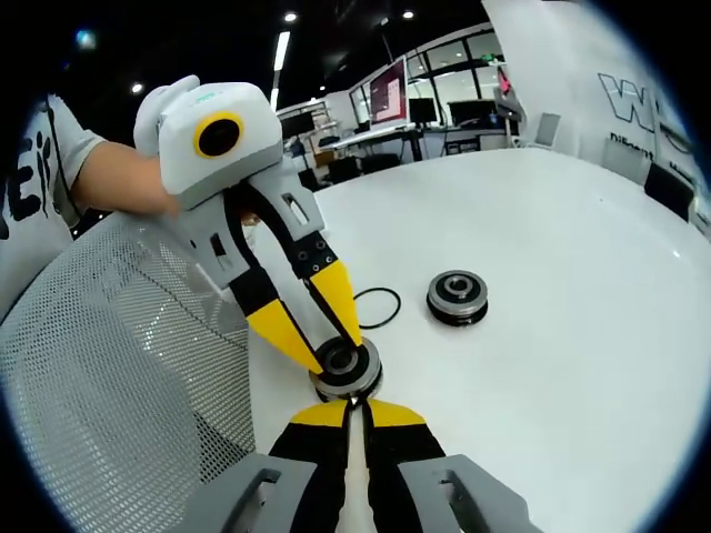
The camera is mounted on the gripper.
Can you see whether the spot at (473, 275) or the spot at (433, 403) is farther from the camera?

The spot at (473, 275) is more distant.

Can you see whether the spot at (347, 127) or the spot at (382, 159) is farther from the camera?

The spot at (347, 127) is more distant.

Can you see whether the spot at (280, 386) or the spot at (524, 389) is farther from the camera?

The spot at (280, 386) is more distant.

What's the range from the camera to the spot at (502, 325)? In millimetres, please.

About 134 millimetres.

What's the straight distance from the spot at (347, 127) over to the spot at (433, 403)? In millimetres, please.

Approximately 3828 millimetres.

